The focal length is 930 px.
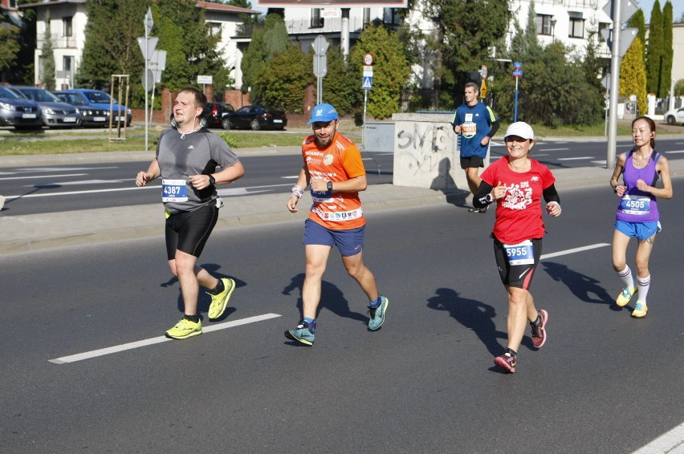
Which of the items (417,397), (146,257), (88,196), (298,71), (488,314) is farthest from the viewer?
(298,71)

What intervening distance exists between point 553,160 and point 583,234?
14.8m

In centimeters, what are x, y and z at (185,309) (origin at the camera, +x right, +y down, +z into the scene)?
(-122, 64, 726)

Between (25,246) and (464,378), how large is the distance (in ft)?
20.8

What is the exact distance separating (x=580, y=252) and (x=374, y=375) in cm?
593

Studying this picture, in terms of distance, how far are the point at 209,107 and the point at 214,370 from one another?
133 feet

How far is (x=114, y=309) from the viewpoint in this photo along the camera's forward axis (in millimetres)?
7957

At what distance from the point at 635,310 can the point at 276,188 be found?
35.2 ft

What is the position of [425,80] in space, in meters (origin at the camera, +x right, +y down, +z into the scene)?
(5.10, -8.90, 56.75)

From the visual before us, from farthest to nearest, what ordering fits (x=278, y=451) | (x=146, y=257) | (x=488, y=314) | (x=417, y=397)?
(x=146, y=257), (x=488, y=314), (x=417, y=397), (x=278, y=451)

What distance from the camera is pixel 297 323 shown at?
751cm

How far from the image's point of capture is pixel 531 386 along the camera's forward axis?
594cm

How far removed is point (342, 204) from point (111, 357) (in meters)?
1.97

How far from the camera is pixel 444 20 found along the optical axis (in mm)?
52094

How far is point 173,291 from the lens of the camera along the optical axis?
8703mm

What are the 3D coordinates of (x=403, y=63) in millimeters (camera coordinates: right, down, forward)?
(3347, -8903, 50906)

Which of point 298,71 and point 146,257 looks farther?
point 298,71

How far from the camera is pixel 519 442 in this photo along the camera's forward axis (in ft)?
16.1

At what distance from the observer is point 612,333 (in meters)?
7.43

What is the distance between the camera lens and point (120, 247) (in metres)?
11.1

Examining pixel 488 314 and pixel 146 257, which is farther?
pixel 146 257

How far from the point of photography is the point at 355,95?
167 ft

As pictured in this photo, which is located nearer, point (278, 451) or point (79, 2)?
point (278, 451)
